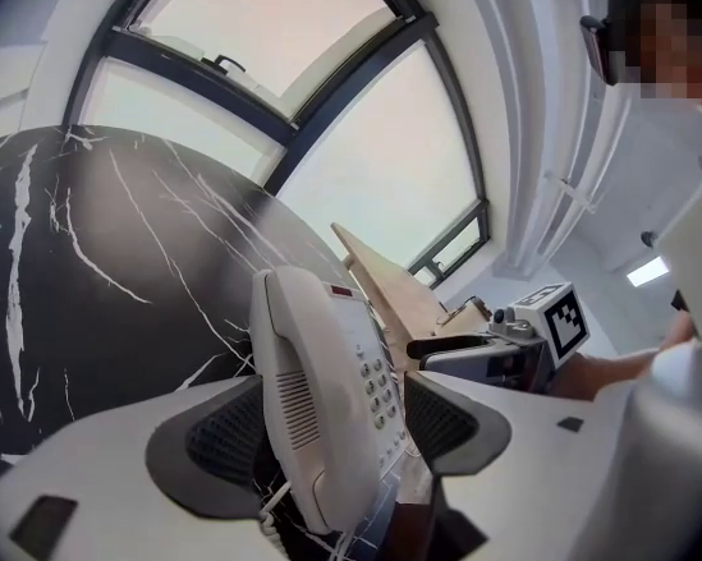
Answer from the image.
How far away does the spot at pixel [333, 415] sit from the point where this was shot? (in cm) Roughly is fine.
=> The depth is 10 centimeters.
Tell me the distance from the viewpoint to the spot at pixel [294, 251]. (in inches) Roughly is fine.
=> I'd estimate 15 inches.
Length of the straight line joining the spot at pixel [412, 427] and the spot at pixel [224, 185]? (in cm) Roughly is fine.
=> The distance is about 50 centimeters.
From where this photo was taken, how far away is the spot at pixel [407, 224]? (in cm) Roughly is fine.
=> That's 152 centimeters.
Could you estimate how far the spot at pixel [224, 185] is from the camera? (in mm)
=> I'd estimate 355 millimeters.
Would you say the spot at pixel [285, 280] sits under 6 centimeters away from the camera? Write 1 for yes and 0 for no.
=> 0
